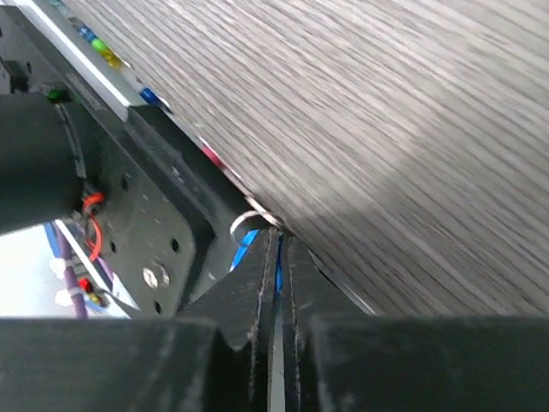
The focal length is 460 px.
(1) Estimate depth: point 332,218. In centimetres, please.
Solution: About 13.4 centimetres from the camera.
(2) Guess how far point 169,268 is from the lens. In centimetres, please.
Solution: It's roughly 18.8 centimetres from the lens.
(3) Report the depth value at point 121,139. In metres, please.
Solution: Maybe 0.193 metres.
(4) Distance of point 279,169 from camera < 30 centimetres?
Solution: Yes
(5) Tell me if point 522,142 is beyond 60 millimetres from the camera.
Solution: Yes
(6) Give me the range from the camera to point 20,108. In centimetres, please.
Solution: Roughly 19.5 centimetres from the viewpoint.
